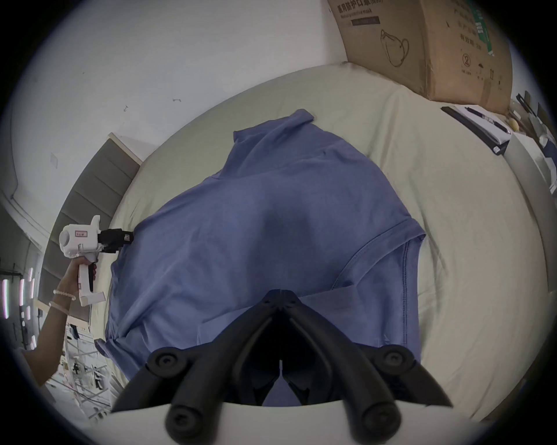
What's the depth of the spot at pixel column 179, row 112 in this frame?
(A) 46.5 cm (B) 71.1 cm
(B)
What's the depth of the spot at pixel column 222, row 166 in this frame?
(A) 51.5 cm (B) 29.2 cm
(B)
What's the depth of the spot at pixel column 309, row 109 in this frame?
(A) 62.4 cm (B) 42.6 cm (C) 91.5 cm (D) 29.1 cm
(D)
